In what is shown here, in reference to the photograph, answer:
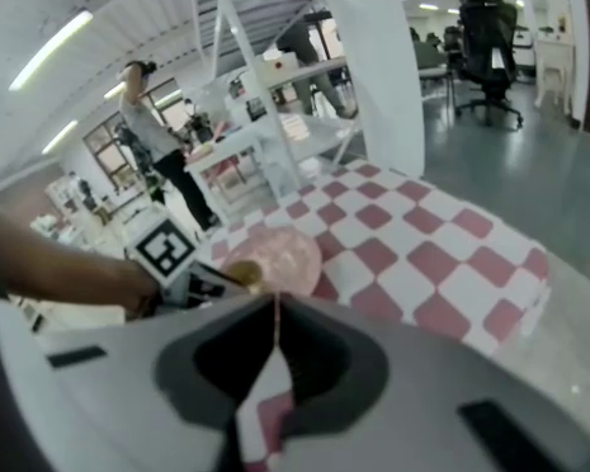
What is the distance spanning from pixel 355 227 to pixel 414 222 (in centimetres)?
13.3

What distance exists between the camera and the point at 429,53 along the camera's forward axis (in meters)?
1.149

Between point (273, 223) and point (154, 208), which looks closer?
point (154, 208)

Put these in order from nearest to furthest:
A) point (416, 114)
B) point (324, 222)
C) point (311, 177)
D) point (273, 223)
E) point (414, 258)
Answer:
point (414, 258) → point (324, 222) → point (273, 223) → point (416, 114) → point (311, 177)

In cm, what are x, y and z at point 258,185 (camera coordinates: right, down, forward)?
(-45.5, -61.7, 227.0)

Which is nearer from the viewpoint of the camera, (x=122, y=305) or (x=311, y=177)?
(x=122, y=305)

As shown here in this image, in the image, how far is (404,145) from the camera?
824 millimetres

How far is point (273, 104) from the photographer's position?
69.8 cm

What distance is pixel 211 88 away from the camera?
11.965 feet

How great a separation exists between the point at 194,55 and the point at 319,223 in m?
5.659

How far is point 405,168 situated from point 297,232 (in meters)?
0.823

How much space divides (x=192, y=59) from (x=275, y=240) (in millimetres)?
5624

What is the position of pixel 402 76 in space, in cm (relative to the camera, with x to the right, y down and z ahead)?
(50.1, -67.4, 60.6)

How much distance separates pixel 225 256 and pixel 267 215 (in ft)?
0.609

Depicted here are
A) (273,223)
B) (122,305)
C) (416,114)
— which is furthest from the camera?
(416,114)

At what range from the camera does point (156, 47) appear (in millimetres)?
1871

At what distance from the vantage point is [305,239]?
0.439 metres

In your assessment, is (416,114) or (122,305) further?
(416,114)

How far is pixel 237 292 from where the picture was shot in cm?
27.8

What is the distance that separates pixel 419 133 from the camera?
81.0 centimetres

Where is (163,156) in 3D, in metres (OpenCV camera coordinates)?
(-1.006, -0.574, 1.165)

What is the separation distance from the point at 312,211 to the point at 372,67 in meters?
0.682

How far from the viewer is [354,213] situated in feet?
1.576
